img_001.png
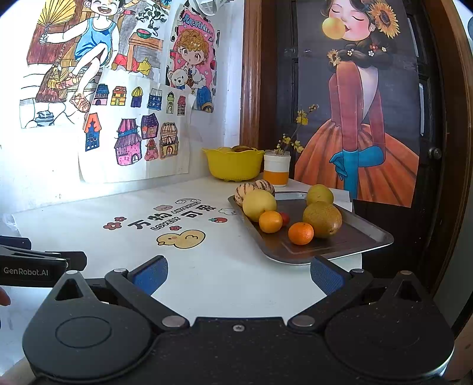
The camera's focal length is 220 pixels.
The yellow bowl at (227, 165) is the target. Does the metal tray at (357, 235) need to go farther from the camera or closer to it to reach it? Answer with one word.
farther

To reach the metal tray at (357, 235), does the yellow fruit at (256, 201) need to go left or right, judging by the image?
right

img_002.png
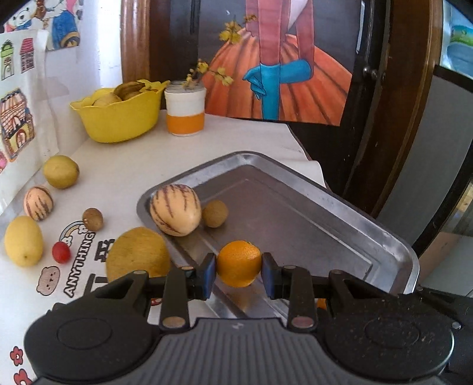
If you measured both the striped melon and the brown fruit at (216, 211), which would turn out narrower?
brown fruit

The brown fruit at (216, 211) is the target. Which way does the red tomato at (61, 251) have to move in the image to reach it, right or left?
right

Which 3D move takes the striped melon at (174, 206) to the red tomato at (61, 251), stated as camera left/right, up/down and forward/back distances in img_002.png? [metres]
left: 0.130, down: 0.049 and back: 0.026

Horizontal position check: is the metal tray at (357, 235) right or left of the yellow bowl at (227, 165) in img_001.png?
right

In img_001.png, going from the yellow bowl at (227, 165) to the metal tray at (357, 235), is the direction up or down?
down

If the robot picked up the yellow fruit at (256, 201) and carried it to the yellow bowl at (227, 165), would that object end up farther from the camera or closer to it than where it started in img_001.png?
farther

